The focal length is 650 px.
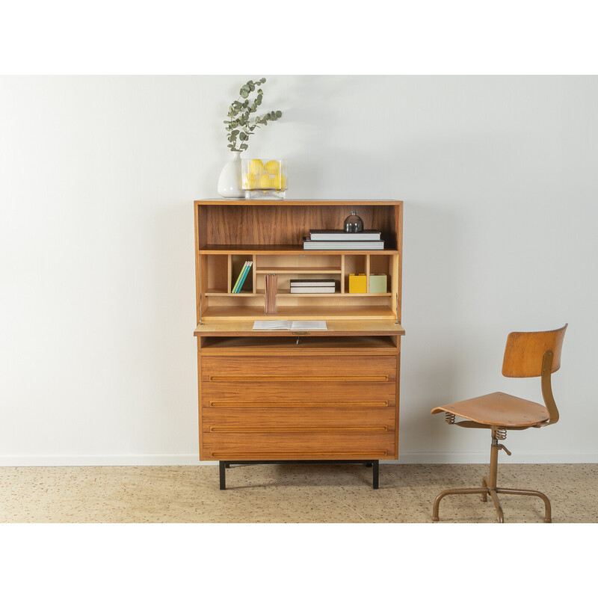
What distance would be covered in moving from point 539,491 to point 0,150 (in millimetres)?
3750

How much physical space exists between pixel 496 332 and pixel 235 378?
171 cm

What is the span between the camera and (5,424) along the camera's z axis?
4.21m

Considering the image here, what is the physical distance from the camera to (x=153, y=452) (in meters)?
4.24

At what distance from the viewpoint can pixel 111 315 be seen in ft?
13.6

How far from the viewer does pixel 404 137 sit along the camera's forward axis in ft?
13.1

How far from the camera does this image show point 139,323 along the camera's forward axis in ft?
13.6

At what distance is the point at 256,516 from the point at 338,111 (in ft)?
7.90

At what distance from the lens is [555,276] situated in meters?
4.12

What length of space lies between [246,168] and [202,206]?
0.38 meters

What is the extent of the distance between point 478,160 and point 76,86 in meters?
2.47

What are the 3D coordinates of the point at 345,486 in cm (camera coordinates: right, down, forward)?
(28, 111, 387)

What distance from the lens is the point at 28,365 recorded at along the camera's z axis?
417cm

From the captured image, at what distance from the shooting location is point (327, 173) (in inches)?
159

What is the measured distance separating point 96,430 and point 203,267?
4.27 feet

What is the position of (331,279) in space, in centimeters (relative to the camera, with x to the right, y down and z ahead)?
(20, -12, 411)

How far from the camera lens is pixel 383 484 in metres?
3.92

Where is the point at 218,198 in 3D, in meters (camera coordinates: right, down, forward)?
(-0.50, -0.62, 4.05)
